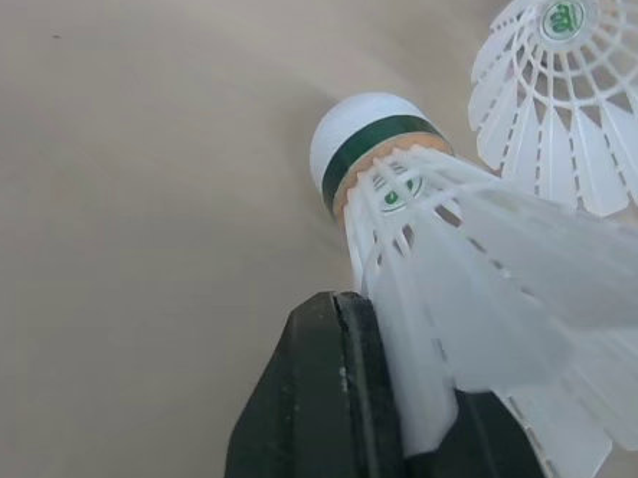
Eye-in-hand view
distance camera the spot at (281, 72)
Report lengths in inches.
5.7 inches.
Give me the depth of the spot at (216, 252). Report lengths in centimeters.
10.8 centimeters.
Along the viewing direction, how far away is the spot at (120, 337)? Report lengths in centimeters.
9.1 centimeters.
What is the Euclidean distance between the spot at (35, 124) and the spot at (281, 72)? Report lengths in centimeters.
6.1 centimeters.
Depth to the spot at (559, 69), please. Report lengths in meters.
0.155 meters.
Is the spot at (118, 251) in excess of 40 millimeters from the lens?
Yes.
